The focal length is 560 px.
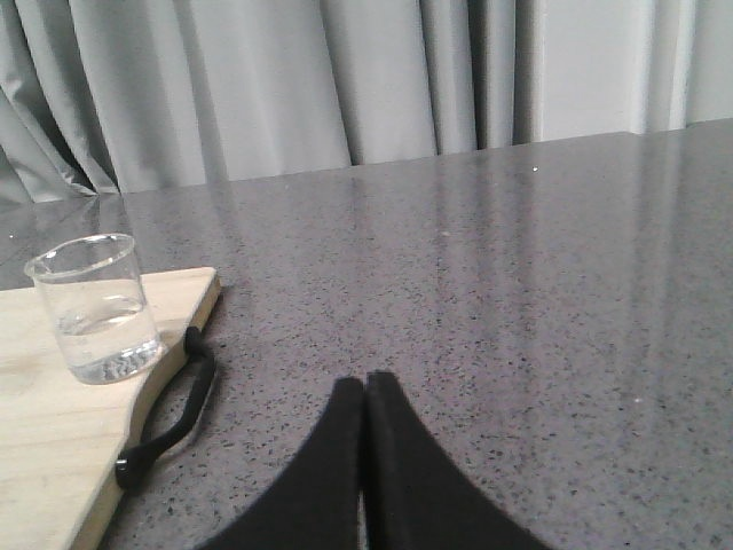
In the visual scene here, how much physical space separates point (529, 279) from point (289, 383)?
0.17m

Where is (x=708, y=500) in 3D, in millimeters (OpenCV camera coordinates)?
(117, 82, 195)

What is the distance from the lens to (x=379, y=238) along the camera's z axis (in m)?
0.46

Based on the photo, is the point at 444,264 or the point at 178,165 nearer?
the point at 444,264

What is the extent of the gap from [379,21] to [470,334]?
0.47 metres

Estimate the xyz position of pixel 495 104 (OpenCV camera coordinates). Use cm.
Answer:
(15.5, -19.6, 69.8)

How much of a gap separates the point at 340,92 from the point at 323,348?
0.46 meters

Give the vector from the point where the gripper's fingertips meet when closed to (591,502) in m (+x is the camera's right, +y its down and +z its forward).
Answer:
(0.077, 0.053, 0.082)

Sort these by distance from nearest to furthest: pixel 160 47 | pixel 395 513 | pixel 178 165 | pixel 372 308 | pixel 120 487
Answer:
1. pixel 395 513
2. pixel 120 487
3. pixel 372 308
4. pixel 160 47
5. pixel 178 165

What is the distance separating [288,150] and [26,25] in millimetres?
306

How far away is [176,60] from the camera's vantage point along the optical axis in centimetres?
67.3

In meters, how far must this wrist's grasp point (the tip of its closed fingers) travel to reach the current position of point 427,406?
0.15

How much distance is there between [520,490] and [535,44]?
0.59 m

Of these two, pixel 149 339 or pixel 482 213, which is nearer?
pixel 149 339

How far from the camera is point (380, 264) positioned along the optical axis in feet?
1.36

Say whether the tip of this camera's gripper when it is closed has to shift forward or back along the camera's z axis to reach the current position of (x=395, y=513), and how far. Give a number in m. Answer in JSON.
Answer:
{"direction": "back", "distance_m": 0.049}

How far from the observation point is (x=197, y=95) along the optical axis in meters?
0.69

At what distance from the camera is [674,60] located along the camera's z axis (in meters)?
0.67

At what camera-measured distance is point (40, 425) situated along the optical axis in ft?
0.81

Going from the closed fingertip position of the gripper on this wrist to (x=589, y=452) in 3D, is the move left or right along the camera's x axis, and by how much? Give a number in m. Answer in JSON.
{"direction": "right", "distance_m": 0.085}

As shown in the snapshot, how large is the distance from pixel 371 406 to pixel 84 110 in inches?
27.01

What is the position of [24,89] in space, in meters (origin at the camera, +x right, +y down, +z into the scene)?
(-0.387, -0.193, 0.632)

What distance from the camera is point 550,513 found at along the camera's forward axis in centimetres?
19.7

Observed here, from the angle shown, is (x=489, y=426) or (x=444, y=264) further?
(x=444, y=264)

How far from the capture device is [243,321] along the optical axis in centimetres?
35.5

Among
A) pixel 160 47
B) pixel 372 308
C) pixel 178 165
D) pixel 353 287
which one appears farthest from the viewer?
pixel 178 165

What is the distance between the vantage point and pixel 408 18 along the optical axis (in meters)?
0.65
